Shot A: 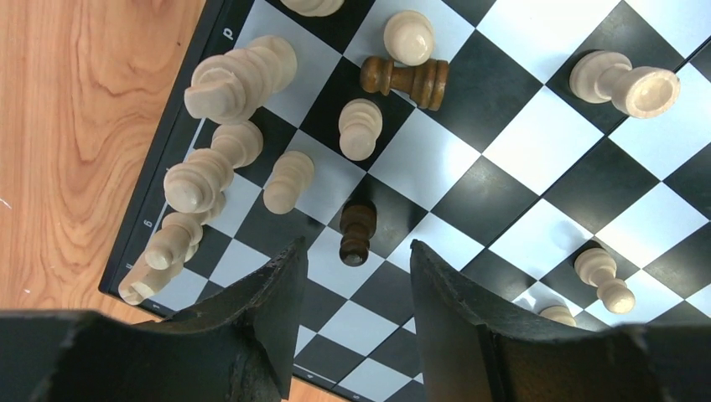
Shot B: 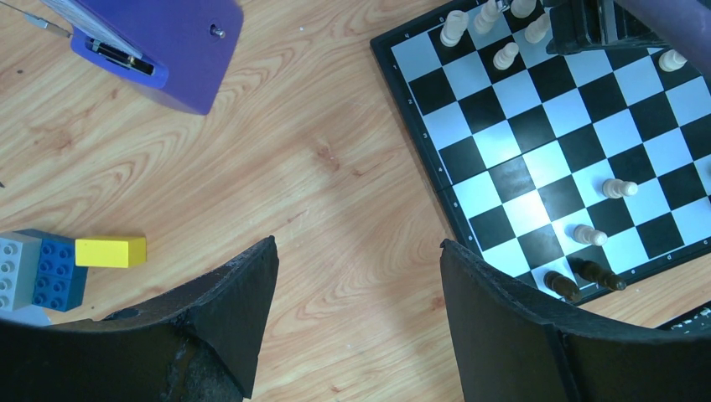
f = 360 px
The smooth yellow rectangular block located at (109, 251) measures three centimetres across.
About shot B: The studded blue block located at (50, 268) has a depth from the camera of thirty-three centimetres.
